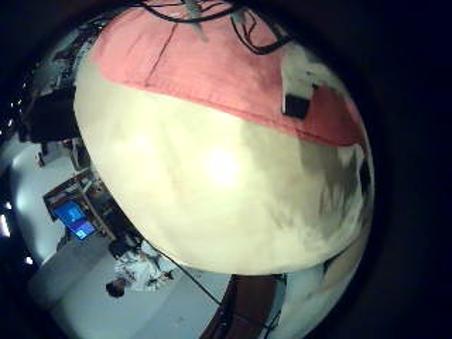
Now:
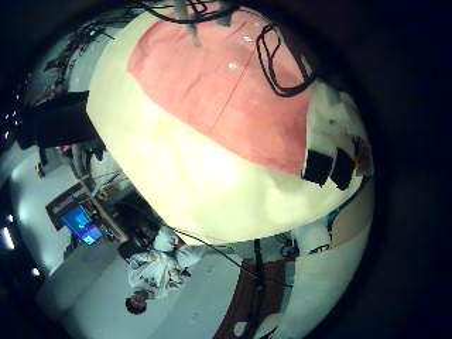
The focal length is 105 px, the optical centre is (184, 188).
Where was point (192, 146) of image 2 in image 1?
[149, 159]
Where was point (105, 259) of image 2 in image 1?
[95, 254]
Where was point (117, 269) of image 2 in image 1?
[107, 265]
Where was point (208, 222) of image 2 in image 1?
[179, 247]
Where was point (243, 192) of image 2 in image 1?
[217, 230]
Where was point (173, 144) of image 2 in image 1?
[131, 155]
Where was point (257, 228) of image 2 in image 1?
[236, 266]
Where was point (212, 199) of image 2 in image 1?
[180, 228]
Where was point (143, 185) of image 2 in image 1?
[116, 194]
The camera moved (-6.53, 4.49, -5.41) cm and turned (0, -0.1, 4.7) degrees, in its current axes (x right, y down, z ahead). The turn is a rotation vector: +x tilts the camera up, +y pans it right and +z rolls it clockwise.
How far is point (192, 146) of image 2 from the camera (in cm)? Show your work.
Same point in image 1: (149, 159)
Lens distortion: small
Without the rotation = (149, 159) rotated by (0, 0.1, -4.7) degrees = (147, 162)
Parallax in x = 147 - 192 = -45 px
Pixels from centre = 147 - 184 = -37 px
Depth = (focal length · move right - pixels from centre · move ahead) / parallax = (105 · (-6.53) - (-37) · (-5.41)) / (-45) = (-685.65 - 200.17) / (-45) = -885.82 / (-45) = 19.7 cm
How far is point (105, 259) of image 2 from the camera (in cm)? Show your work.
Same point in image 1: (95, 254)
Lens distortion: too large to triangulate
Estimated depth ≈ 157.5 cm
